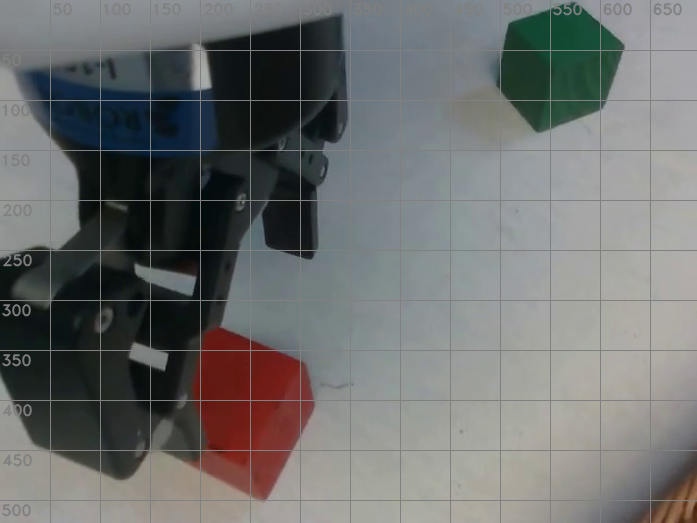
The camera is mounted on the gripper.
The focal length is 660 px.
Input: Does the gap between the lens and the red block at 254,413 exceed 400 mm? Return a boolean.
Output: false
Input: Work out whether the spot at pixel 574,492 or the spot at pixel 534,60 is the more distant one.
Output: spot at pixel 534,60
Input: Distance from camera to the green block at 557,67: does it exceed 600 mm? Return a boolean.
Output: false
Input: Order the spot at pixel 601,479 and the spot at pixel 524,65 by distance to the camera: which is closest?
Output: spot at pixel 601,479
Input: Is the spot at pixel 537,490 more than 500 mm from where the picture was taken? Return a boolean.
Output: false
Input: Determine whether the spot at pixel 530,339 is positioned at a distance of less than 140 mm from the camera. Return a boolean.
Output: false
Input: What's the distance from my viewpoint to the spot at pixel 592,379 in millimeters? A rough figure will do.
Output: 322
